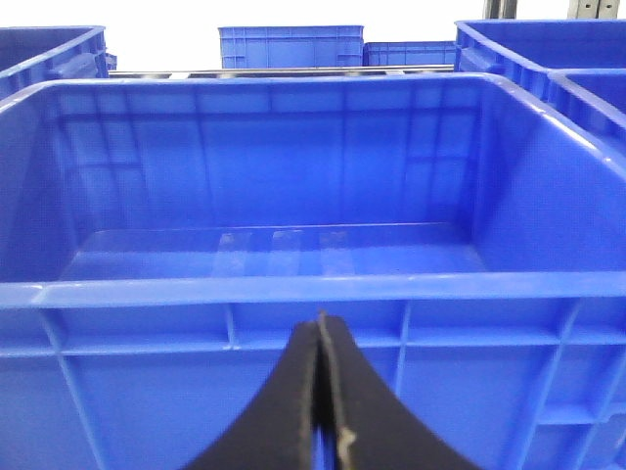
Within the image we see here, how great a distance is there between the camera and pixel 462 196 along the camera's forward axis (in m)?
0.503

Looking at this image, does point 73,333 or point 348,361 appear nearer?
point 348,361

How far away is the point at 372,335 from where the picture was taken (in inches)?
7.57

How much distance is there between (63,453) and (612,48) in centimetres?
85.3

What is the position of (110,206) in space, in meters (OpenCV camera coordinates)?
(-0.209, -0.018, 0.505)

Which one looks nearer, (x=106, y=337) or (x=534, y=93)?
(x=106, y=337)

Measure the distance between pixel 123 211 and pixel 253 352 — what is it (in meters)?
0.363

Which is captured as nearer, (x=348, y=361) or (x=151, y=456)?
(x=348, y=361)

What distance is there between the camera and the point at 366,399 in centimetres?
7.8

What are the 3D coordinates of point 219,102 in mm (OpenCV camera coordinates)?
(-85, -114, 452)

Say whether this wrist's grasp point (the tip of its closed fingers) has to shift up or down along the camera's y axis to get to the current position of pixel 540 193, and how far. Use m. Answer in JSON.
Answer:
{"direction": "up", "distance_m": 0.054}

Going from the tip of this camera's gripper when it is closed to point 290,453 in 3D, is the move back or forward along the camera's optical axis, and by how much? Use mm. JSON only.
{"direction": "back", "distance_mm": 52}

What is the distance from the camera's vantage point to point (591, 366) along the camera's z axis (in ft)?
0.677

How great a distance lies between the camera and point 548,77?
1.483ft

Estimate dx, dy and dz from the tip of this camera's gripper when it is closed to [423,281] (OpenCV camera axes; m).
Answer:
(0.040, -0.010, 0.066)

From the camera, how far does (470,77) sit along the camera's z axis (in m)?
0.450

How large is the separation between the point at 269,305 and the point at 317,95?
308 mm

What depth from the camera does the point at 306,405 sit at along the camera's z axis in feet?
0.253

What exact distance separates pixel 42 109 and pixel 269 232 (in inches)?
9.40

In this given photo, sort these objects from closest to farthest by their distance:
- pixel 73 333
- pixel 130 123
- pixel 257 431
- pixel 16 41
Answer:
pixel 257 431 < pixel 73 333 < pixel 130 123 < pixel 16 41

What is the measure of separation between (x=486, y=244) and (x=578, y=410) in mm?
246

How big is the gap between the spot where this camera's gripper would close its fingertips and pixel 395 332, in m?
0.083

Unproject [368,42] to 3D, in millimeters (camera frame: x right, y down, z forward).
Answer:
(167, -520, 1390)

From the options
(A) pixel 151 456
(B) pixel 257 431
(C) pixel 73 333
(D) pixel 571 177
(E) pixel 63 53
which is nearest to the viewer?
(B) pixel 257 431

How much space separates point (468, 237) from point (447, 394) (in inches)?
11.96

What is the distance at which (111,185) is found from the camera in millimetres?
494

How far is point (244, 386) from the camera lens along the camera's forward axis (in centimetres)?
20.9
